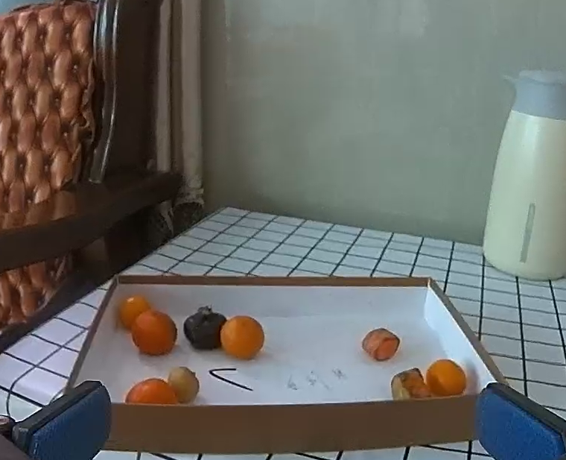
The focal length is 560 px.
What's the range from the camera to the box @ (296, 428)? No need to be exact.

38 centimetres, roughly.

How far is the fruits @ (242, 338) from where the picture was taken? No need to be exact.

The fruits @ (242, 338) sits about 49 centimetres away.

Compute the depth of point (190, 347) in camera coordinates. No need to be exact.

52 centimetres from the camera.

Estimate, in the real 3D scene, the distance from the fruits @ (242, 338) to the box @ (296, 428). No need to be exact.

Looks like 13 centimetres.

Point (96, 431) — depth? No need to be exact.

Roughly 12 centimetres from the viewpoint.

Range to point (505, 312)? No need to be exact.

Around 61 centimetres.

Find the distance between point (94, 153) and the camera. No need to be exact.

Its depth is about 81 centimetres.

